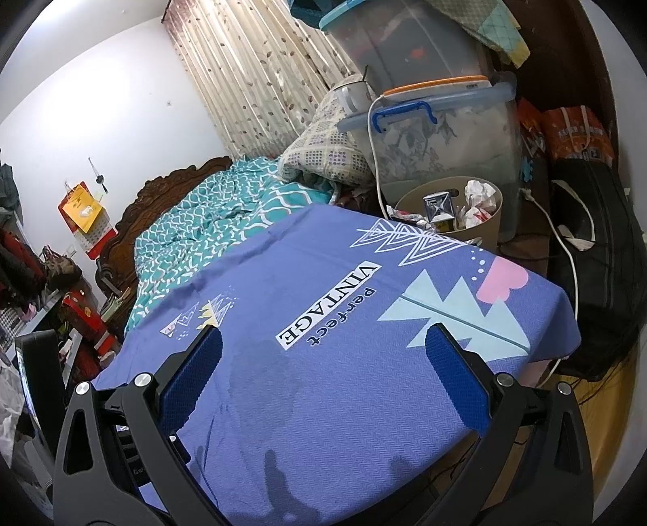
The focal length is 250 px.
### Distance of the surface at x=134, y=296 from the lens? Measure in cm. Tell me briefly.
The distance between the lens and the surface at x=134, y=296 is 153.8 centimeters.

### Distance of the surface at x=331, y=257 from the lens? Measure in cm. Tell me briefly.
The distance between the lens and the surface at x=331, y=257 is 42.1 centimeters.

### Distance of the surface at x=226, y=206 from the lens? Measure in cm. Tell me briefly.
The distance between the lens and the surface at x=226, y=206 is 132.3 centimeters.

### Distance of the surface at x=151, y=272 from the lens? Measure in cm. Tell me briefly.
The distance between the lens and the surface at x=151, y=272 is 105.1 centimeters.

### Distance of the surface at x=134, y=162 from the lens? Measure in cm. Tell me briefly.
The distance between the lens and the surface at x=134, y=162 is 170.3 centimeters.

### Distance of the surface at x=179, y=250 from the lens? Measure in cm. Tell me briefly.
The distance between the lens and the surface at x=179, y=250 is 126.1 centimeters.

